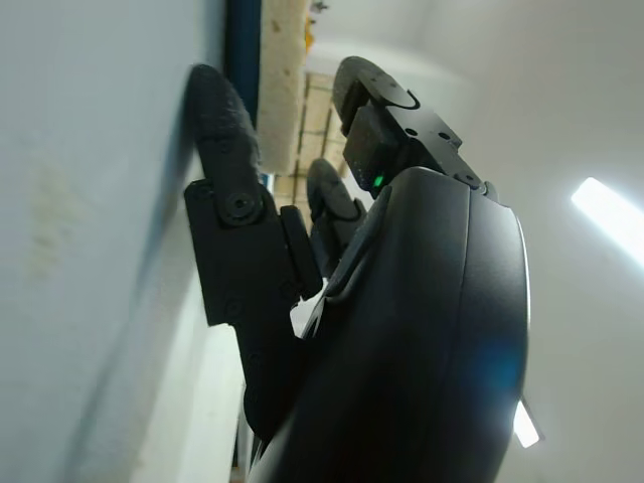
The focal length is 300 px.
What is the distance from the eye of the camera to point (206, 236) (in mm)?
74

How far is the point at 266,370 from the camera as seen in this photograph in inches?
2.71

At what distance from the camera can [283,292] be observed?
0.074 meters

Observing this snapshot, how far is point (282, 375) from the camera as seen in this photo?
0.226ft

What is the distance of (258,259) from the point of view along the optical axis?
0.245ft

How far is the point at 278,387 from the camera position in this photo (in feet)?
0.223

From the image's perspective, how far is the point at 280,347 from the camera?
70mm

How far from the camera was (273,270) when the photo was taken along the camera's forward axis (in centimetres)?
7.5
